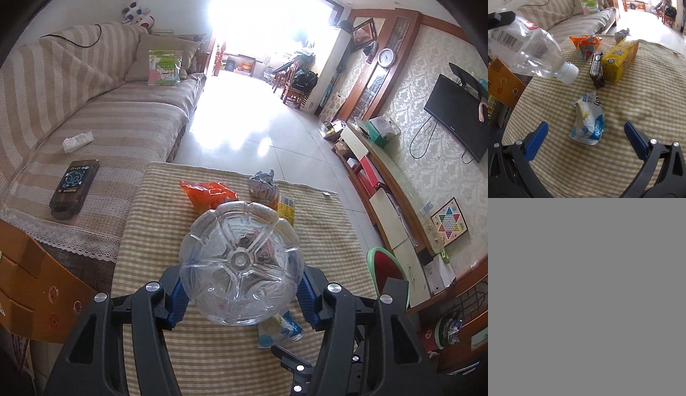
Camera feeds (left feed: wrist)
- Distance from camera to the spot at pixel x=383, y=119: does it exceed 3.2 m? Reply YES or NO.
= NO.
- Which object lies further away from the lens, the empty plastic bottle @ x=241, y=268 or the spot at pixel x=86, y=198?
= spot at pixel x=86, y=198
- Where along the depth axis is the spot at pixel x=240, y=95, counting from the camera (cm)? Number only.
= 230.8
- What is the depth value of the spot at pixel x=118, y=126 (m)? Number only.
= 0.552
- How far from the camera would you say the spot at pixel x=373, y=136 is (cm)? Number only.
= 151.4
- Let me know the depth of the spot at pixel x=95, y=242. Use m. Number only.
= 0.289
